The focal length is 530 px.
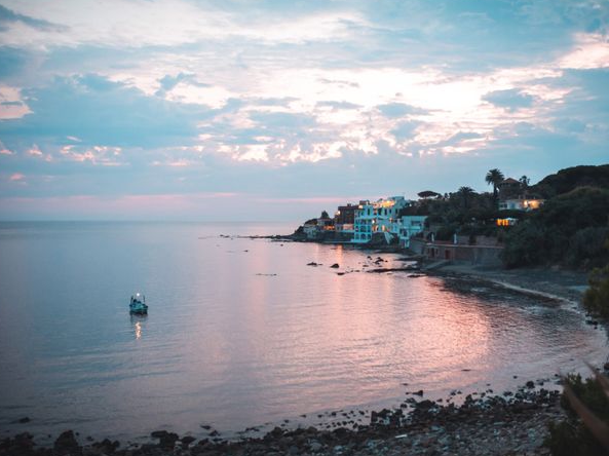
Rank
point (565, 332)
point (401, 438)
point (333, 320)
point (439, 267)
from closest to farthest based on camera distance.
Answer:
point (401, 438), point (565, 332), point (333, 320), point (439, 267)

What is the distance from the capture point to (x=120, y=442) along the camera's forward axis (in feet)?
61.1

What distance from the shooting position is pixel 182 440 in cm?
1831

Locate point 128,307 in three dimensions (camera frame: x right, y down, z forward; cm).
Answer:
(-1578, 717, 4790)

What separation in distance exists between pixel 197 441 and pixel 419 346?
17.6 m

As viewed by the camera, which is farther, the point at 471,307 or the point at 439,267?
the point at 439,267

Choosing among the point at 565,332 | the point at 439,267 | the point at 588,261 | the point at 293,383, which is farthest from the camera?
the point at 439,267

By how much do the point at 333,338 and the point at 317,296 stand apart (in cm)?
2015

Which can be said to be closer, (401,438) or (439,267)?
(401,438)

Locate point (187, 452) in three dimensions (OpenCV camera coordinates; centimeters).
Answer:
(-375, 721, 1702)

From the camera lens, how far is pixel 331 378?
84.1ft

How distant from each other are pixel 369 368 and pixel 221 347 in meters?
9.92

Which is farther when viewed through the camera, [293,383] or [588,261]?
[588,261]

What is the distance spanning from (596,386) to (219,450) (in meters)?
11.8

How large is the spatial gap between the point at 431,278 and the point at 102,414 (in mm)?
53299

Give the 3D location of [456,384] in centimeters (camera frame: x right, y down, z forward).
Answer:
(704, 726, 2437)

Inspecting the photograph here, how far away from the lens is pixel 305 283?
212 feet

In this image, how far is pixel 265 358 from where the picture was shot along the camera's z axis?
2976 cm

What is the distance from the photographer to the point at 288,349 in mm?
31791

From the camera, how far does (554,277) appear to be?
58.5 meters

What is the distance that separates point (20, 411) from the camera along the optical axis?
2176 cm

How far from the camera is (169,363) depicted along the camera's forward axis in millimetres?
29099

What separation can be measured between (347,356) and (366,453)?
14.0 meters
